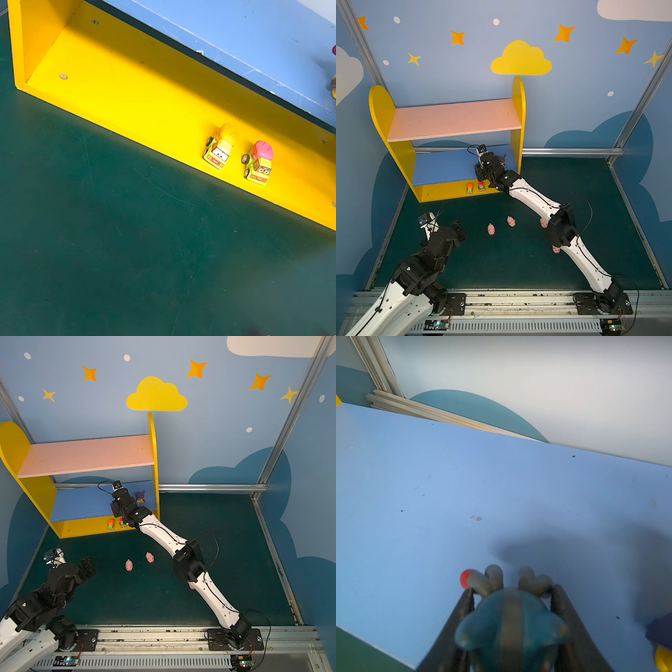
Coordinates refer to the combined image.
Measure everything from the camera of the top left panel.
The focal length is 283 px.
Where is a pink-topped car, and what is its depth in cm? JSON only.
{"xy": [259, 163], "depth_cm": 36.2}
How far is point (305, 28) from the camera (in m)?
0.333
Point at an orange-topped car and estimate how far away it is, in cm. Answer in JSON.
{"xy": [220, 147], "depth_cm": 34.9}
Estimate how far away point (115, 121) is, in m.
0.342
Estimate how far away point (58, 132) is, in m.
0.320
